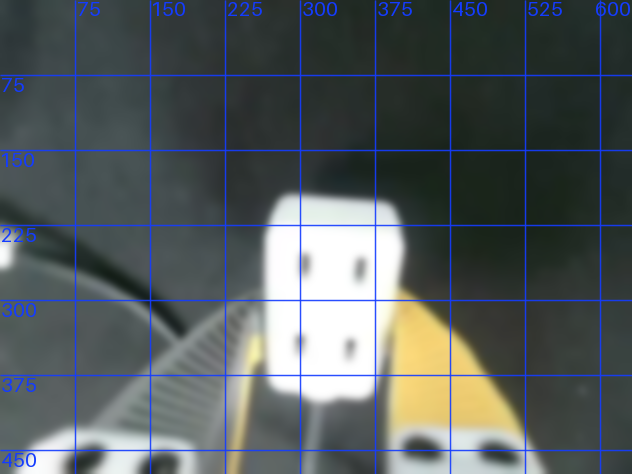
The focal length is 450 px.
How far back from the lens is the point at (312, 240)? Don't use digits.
Four inches.
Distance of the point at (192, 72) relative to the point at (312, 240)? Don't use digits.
Two inches.
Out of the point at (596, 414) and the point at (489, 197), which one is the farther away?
The point at (596, 414).
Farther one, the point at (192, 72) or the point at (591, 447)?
The point at (591, 447).
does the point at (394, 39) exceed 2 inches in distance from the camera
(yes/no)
Yes.
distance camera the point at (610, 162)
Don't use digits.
Five inches.
